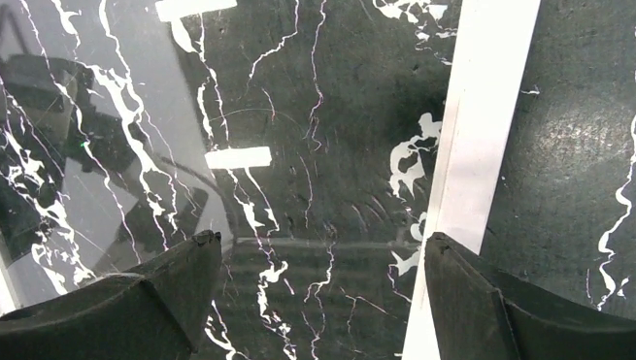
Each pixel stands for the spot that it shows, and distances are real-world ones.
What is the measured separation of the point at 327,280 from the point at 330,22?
0.439 ft

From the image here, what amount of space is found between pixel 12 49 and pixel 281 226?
184 millimetres

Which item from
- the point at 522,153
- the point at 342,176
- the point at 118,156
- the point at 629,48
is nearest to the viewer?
the point at 629,48

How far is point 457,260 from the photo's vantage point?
10.9 centimetres

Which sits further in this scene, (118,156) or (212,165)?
(118,156)

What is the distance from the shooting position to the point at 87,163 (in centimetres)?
26.4

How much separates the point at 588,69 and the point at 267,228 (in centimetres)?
16.7

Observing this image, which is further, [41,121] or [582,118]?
[41,121]

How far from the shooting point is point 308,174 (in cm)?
21.0

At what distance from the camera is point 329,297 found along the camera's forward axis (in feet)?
0.777

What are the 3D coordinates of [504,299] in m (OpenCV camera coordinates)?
(0.037, 0.024, 0.081)

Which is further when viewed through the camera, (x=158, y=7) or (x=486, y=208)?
(x=158, y=7)

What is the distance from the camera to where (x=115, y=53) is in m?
0.224

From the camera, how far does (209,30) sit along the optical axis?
199mm

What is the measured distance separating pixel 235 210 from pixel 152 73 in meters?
0.082

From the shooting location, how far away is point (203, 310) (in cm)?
13.1

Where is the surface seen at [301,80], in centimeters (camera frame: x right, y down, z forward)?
(-0.7, -4.5, 19.1)

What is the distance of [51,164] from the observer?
0.277 m

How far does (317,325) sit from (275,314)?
2.7 cm

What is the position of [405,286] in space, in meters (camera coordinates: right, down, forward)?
(0.046, 0.056, 0.216)

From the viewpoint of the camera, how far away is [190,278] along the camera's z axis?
4.70 inches

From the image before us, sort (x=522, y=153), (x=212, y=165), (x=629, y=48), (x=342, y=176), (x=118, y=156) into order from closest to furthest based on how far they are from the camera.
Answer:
(x=629, y=48) → (x=522, y=153) → (x=342, y=176) → (x=212, y=165) → (x=118, y=156)

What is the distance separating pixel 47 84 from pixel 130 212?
87 millimetres
